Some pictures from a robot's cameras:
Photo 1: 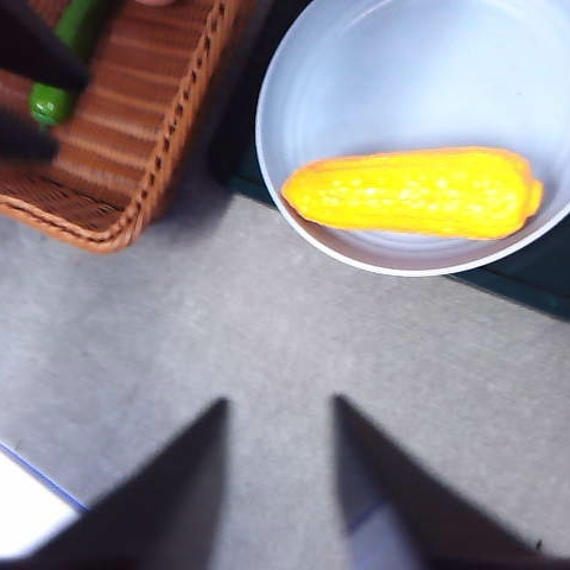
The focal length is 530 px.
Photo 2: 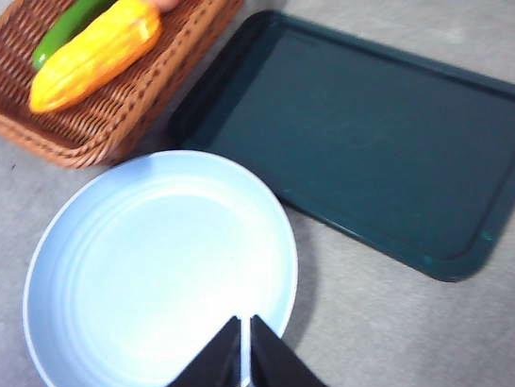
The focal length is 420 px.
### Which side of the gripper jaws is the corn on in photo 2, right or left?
left

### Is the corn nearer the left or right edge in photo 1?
right

